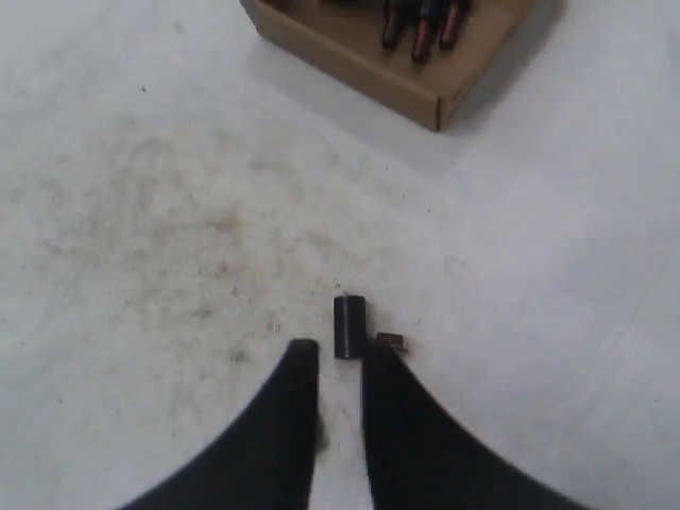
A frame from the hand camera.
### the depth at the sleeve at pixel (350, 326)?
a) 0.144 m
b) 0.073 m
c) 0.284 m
c

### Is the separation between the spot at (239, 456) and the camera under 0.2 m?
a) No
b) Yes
b

